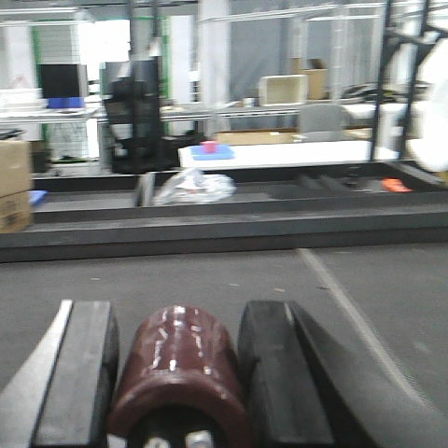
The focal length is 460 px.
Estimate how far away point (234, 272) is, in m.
0.995
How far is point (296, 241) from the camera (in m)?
1.043
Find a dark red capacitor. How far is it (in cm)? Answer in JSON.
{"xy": [181, 363], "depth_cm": 9.2}
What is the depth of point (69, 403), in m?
0.077
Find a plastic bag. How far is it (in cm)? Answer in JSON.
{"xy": [189, 186], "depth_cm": 172.3}
